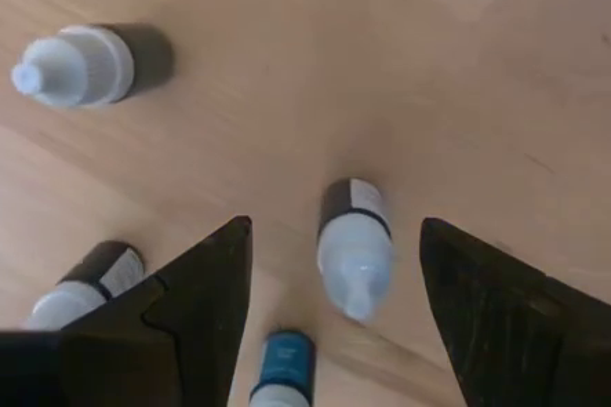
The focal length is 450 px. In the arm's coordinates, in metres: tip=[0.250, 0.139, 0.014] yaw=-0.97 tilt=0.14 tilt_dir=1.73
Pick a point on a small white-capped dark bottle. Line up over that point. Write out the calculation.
Small white-capped dark bottle: at (353, 246)
Spot straight below the gripper: (344, 235)
Offset right in the image ~ 0.002 m
Offset up in the image ~ 0.000 m
Image right, in the arm's axes = (cos(yaw), sin(yaw)) = (cos(-0.97), sin(-0.97)) = (0.565, -0.825)
Image up, in the arm's axes = (-sin(yaw), cos(yaw)) = (0.825, 0.565)
Move = offset right * image right + offset up * image up = 0.002 * (0.565, -0.825) + 0.000 * (0.825, 0.565) = (0.001, -0.002) m
New position = tip + move = (0.250, 0.139) + (0.001, -0.002) = (0.251, 0.137) m
Length of the move = sqrt(0.001**2 + (-0.002)**2) = 0.002 m
Lined up to begin with (within 0.02 m)? 0.002 < 0.02, so yes
